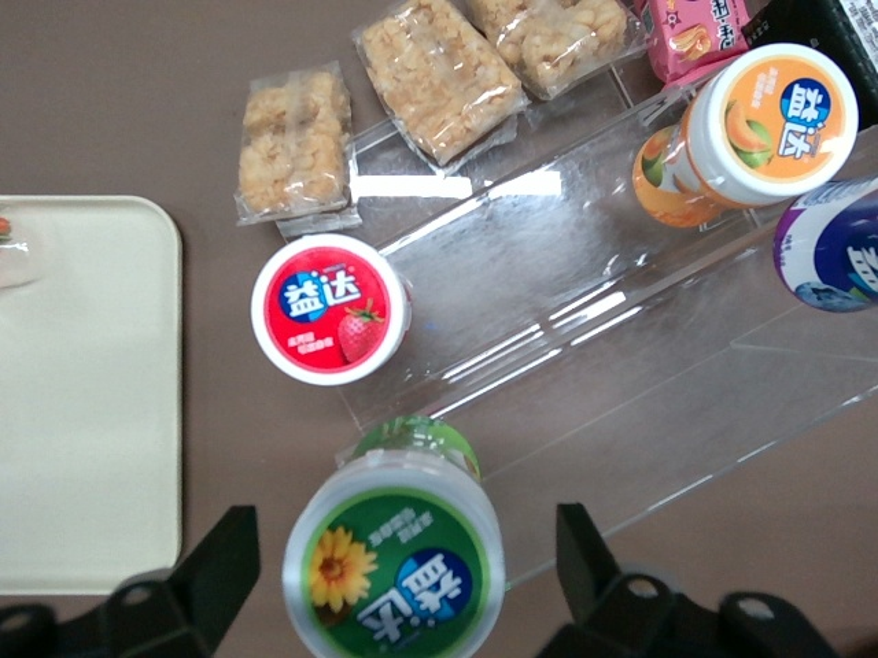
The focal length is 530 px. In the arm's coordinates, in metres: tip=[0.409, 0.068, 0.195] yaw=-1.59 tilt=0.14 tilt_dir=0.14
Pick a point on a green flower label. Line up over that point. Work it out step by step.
Green flower label: at (394, 565)
Spot straight below the gripper: (411, 511)
Gap right in the picture ≈ -0.002 m
Gap up in the picture ≈ -0.003 m
Picture right, in the arm's axes = (cos(yaw), sin(yaw)) = (cos(-1.59), sin(-1.59)) = (-0.019, -1.000)
Picture up, in the arm's axes = (-sin(yaw), cos(yaw)) = (1.000, -0.019)
Move = gap right × picture right + gap up × picture up = -0.002 × (-0.019, -1.000) + (-0.003) × (1.000, -0.019) = (-0.003, 0.002) m
New position = tip + move = (0.409, 0.068) + (-0.003, 0.002) = (0.406, 0.070) m
Length of the move = √((-0.003)² + 0.002²) = 0.004 m
Lined up before moving (within 0.02 m)? 0.004 < 0.02, so yes
